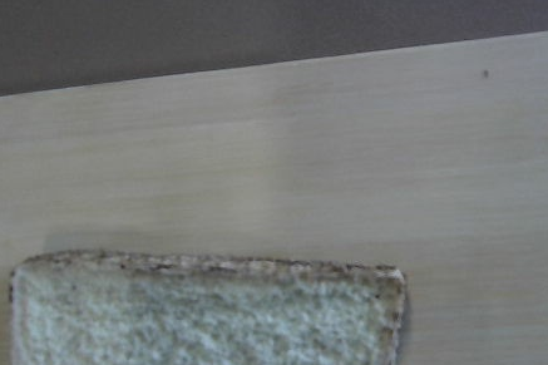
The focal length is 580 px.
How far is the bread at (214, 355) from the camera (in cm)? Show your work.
Actual span ≈ 11.0 cm
Edge pixels: (13, 355), (394, 355)
Span in the image = 394 - 13 = 381 px
Depth = focal length × actual span / span in the image = 580 × 11.0 / 381 = 16.7 cm
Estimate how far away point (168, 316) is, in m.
0.161
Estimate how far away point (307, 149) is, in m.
0.168
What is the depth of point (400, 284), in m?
0.154
